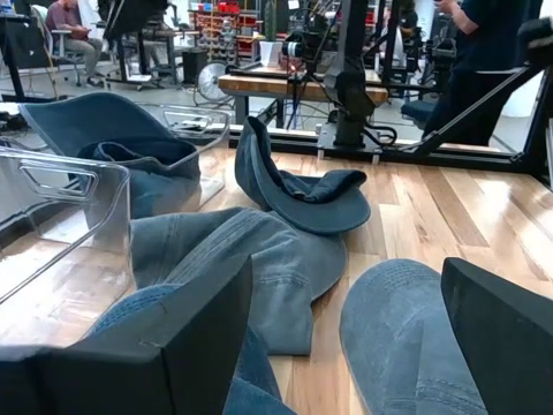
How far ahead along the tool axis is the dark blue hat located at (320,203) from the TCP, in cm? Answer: ~36.5 cm.
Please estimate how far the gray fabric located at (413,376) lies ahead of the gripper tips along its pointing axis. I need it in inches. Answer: ~2.7 in.
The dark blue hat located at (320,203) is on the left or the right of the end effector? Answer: Left.
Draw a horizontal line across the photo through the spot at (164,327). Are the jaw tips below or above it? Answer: Above.
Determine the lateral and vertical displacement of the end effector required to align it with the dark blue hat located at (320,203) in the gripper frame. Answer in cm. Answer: 1.3 cm left / 10.2 cm down.
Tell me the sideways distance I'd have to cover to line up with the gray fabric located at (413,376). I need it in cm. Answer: 4.1 cm right.
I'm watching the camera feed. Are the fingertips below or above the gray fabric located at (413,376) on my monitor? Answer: Above.
